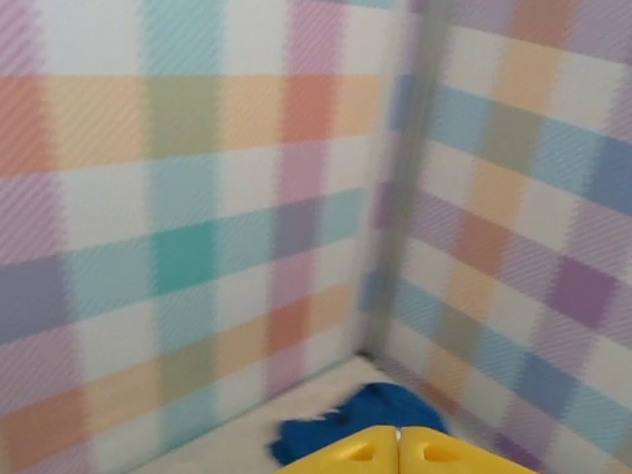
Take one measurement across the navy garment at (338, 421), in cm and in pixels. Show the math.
True size ≈ 24.0 cm
Opposite edges: (280, 433), (428, 404)
Apparent size = √((428 − 280)² + (433 − 404)²) = 151 px
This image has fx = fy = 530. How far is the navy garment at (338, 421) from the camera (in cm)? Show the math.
Distance from the camera = focal length × true size / apparent size = 530 × 24.0 / 151 = 84.2 cm
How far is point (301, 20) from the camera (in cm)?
62.7
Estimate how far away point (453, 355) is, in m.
0.94
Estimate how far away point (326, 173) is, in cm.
77.1
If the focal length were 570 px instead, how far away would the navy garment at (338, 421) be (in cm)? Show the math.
Distance from the camera = focal length × true size / apparent size = 570 × 24.0 / 151 = 90.6 cm
